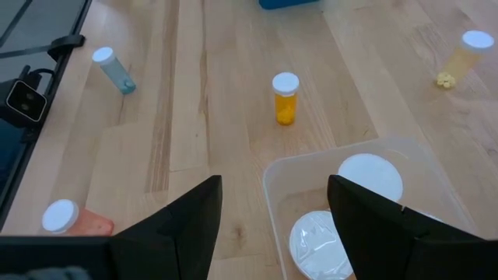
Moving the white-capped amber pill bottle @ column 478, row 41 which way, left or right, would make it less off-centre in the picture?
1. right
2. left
2.
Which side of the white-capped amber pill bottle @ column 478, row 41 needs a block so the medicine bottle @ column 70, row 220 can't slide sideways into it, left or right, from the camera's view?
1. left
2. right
1.
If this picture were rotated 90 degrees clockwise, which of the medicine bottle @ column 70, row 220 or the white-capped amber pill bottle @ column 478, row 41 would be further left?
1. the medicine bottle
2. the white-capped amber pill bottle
1.
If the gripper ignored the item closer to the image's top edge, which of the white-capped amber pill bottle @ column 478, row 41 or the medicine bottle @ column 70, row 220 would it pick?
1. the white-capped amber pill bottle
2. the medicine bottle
2.
